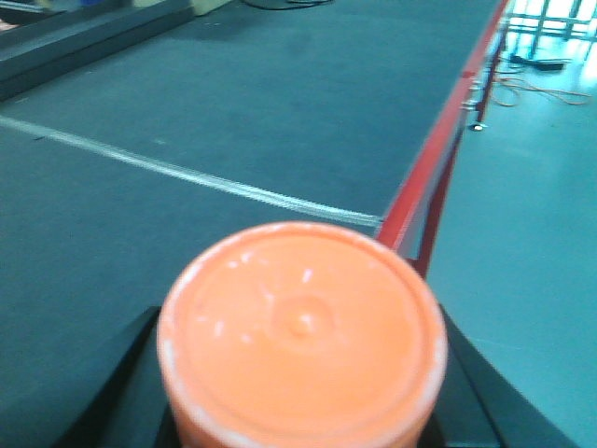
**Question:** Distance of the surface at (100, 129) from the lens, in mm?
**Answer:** 905 mm

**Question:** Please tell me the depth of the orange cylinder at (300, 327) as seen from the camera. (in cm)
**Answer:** 8.9 cm

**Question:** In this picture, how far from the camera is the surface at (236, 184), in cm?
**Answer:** 73.1 cm

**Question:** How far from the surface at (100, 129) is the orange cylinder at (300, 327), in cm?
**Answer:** 91.2 cm

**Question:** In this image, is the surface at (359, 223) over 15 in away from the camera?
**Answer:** yep

